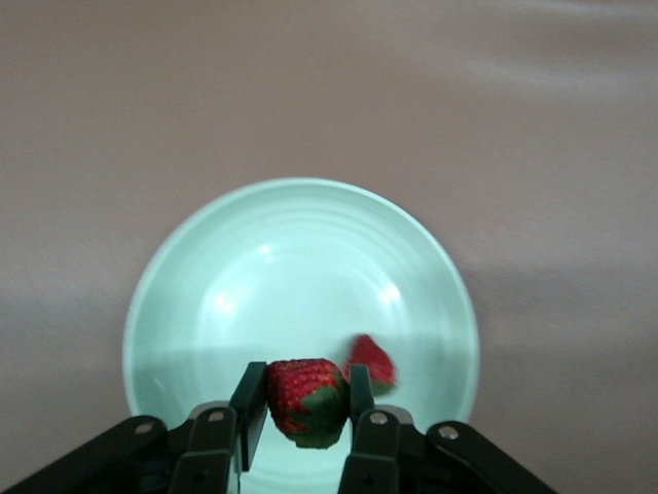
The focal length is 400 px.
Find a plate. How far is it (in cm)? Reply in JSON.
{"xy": [291, 267], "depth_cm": 24.9}
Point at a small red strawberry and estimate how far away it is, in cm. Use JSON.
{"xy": [366, 354], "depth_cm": 22.5}
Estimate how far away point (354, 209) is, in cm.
24.3
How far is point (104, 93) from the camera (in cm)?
26.0
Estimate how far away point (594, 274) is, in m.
0.266
